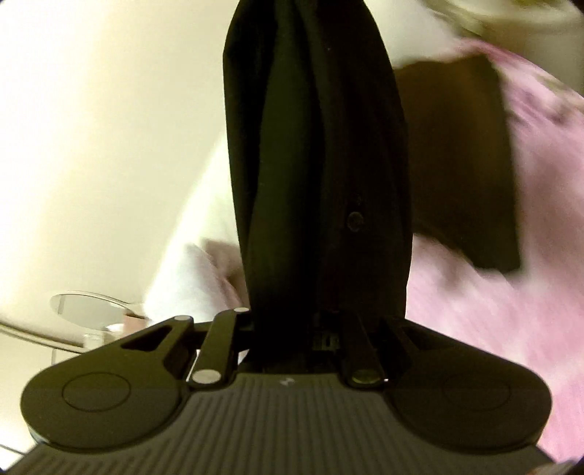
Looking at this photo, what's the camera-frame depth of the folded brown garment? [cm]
Close to 27.6 cm.
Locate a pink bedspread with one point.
(x=511, y=322)
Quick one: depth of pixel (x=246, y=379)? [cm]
Depth: 6.2 cm.
